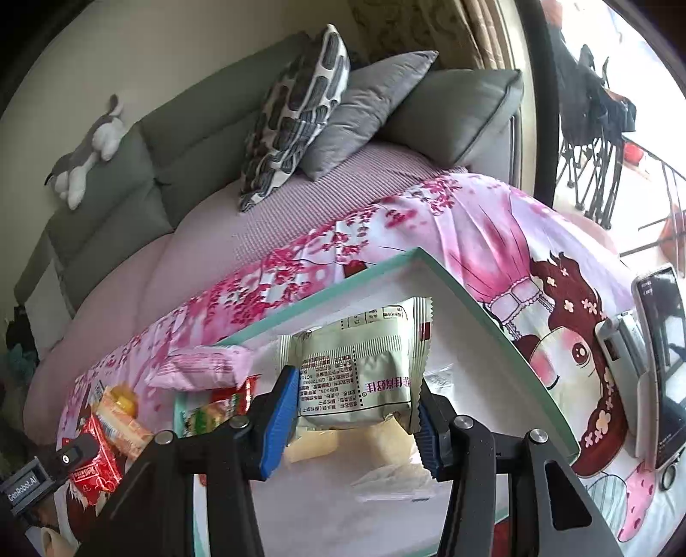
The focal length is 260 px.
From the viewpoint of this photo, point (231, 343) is 26 cm away.
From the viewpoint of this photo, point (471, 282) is 24 cm away.
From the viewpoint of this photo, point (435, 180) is 38 cm away.
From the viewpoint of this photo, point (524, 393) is 15 cm away.
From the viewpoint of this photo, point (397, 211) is 35 cm away.
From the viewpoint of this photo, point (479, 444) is 6 cm away.
